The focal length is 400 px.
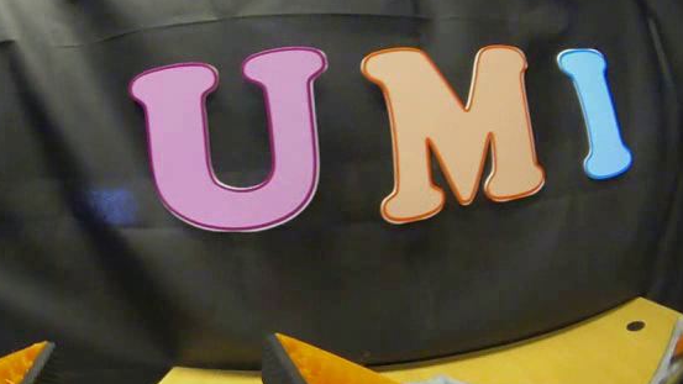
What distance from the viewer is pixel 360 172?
621 millimetres

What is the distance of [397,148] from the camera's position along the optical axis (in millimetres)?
630

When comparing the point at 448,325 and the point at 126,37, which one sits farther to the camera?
the point at 448,325

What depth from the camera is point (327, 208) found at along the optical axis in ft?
2.023

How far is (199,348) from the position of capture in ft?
2.058

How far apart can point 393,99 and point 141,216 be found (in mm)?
463

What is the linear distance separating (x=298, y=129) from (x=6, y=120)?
0.523 metres

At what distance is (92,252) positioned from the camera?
56.1 centimetres

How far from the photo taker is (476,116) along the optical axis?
65.5 cm

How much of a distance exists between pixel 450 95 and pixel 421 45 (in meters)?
0.111

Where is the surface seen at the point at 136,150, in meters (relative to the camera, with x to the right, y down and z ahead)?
(-0.325, -0.077, 0.566)

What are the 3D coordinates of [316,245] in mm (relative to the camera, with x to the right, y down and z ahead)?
(-36, 93, 619)

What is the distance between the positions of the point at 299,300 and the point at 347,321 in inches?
3.76

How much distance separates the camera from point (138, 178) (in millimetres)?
568

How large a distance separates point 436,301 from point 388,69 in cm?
44.5

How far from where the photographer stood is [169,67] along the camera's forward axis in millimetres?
571

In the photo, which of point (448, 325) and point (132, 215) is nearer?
point (132, 215)

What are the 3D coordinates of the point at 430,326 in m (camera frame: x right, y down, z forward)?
(0.181, 0.263, 0.672)

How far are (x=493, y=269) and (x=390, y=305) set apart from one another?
205mm

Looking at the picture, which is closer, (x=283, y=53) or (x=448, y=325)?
(x=283, y=53)

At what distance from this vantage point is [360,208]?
0.625 meters
